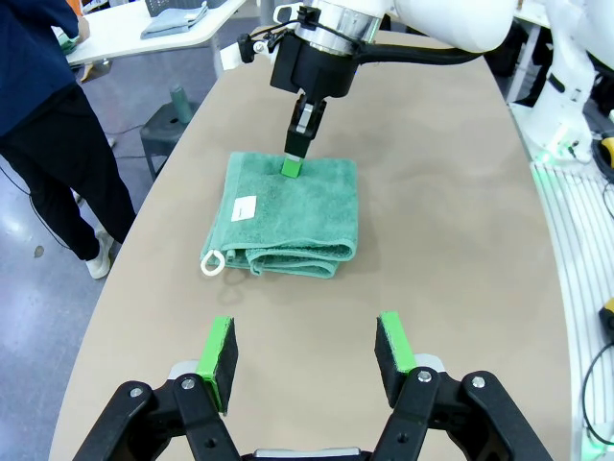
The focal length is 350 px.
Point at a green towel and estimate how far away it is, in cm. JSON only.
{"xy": [301, 230], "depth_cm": 39.2}
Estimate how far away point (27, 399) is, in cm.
107.4
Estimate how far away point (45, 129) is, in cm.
70.7
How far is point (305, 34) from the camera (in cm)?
31.9
